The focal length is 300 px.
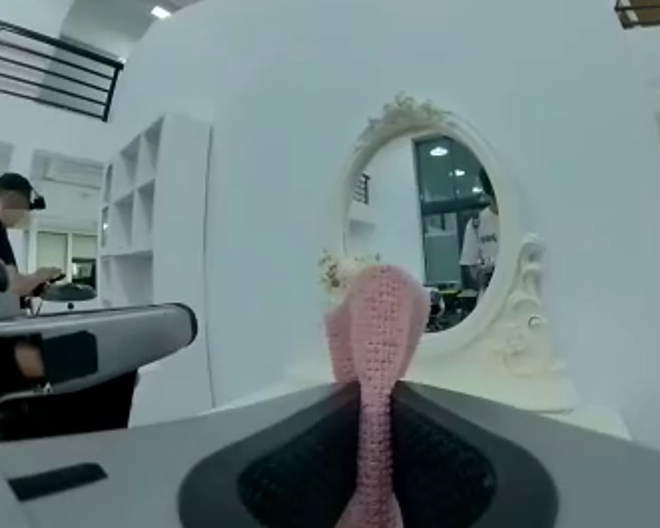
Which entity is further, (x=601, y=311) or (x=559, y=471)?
(x=601, y=311)

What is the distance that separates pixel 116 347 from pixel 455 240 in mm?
751

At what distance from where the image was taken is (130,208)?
166.8 cm

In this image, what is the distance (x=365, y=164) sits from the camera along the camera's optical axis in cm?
87.0

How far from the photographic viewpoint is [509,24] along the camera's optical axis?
1.920ft

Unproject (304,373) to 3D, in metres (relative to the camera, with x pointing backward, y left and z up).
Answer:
(-0.854, 0.078, -0.314)

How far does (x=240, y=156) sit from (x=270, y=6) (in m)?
0.76

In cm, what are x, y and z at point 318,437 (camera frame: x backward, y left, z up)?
(-8.2, 0.5, -5.0)

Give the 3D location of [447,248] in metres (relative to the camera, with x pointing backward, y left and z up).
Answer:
(-0.753, -0.309, 0.040)

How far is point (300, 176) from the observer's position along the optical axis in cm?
101.5

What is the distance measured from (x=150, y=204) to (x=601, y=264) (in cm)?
173.9

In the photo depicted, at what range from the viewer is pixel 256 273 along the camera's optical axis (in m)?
1.16

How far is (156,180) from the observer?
1.25m

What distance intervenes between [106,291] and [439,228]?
2026mm

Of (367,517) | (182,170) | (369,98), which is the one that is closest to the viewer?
(367,517)

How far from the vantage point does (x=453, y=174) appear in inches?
28.87

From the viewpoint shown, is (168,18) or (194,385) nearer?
(194,385)

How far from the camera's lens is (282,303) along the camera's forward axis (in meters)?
1.07

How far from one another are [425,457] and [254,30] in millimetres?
1679

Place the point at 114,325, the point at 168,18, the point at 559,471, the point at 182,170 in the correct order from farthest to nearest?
the point at 168,18 > the point at 182,170 > the point at 114,325 > the point at 559,471

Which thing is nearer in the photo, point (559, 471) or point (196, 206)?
point (559, 471)

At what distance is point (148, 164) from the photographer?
4.606ft

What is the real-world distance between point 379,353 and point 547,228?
659 millimetres
